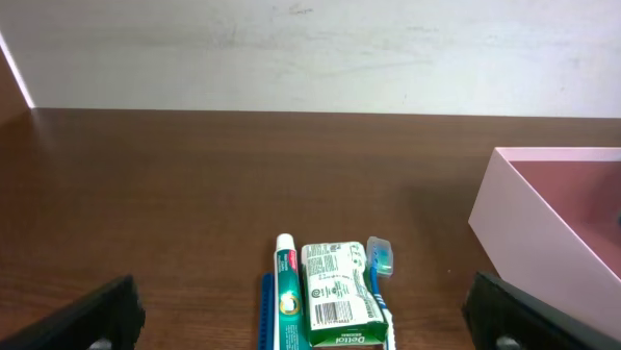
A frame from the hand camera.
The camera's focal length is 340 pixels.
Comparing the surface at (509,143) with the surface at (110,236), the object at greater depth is the surface at (509,143).
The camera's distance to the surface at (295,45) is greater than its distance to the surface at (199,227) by 198 millimeters.
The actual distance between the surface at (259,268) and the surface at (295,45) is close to 388 millimeters.
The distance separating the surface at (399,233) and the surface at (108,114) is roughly 557 millimeters.
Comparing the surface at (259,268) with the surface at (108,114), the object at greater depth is the surface at (108,114).
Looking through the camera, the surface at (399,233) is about 357 millimeters away.
